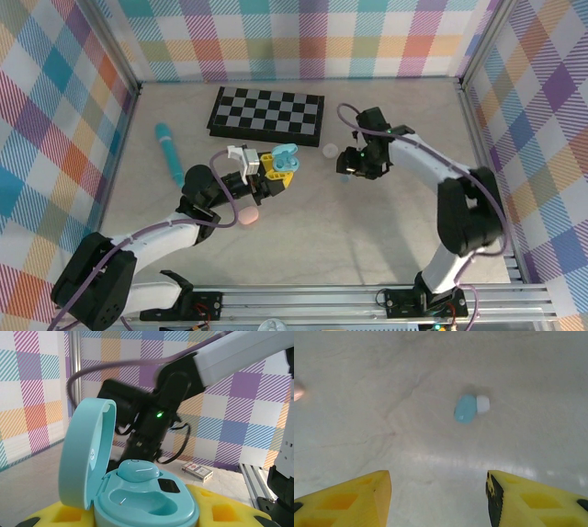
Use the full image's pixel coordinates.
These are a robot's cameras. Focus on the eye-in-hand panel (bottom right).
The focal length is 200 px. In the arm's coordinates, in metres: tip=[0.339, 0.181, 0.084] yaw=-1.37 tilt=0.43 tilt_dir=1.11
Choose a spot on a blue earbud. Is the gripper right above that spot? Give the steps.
Blue earbud: at (470, 409)
Where the gripper would land: (467, 433)
Offset right in the picture ≈ 0.005 m
Offset up in the picture ≈ 0.023 m
Picture right, in the arm's axes = (cos(yaw), sin(yaw)) = (cos(-1.37), sin(-1.37)) = (0.199, -0.980)
Picture up, in the arm's axes = (-sin(yaw), cos(yaw)) = (0.980, 0.199)
Move = offset right × picture right + offset up × picture up = 0.005 × (0.199, -0.980) + 0.023 × (0.980, 0.199) = (0.024, 0.000) m
Goal = tip + move = (0.339, 0.181) + (0.024, 0.000) = (0.363, 0.181) m
Length of the move = √(0.024² + 0.000²) = 0.024 m
Lined up (within 0.02 m)? 0.024 ≥ 0.02, so no
